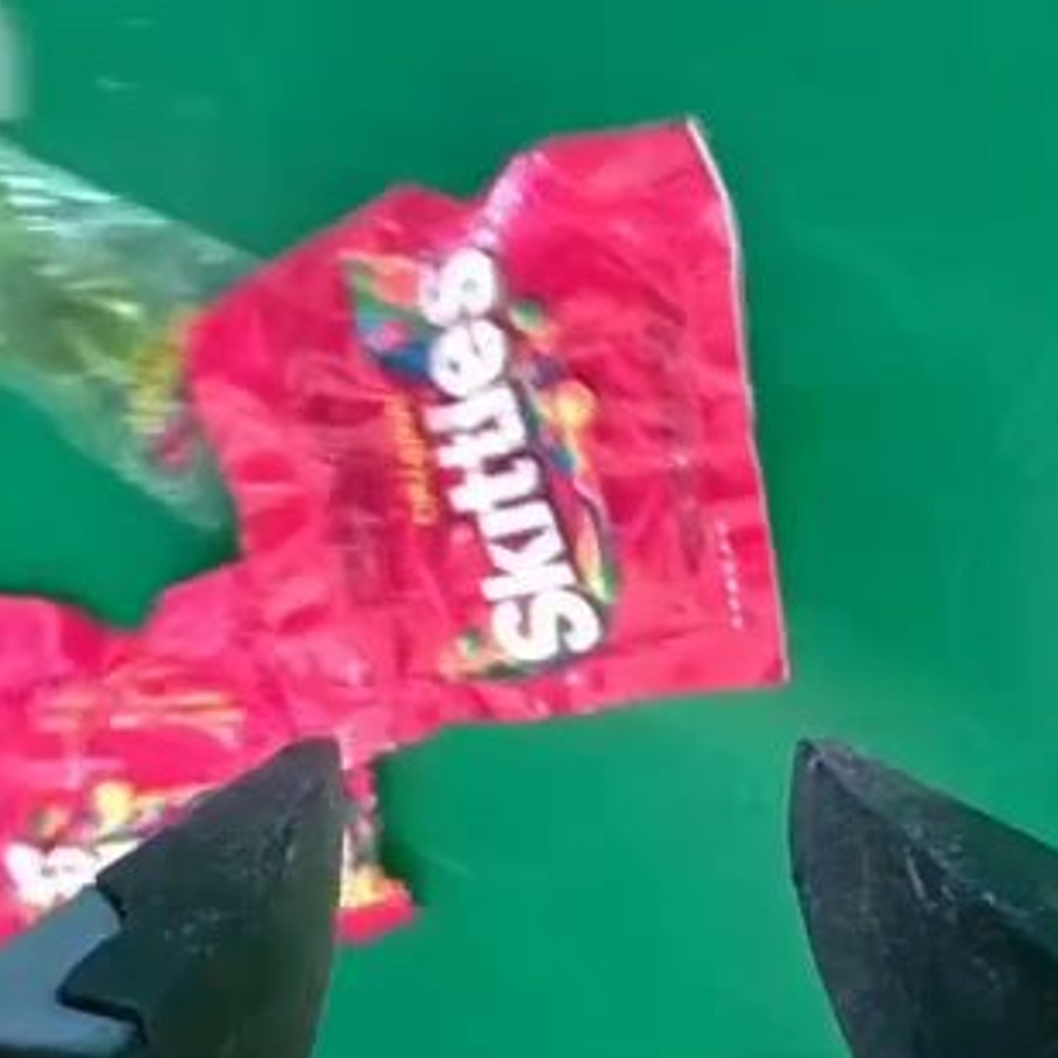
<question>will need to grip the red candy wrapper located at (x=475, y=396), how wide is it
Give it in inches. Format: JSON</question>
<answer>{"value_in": 2.9}</answer>
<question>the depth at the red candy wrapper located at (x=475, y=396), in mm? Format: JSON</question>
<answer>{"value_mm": 153}</answer>
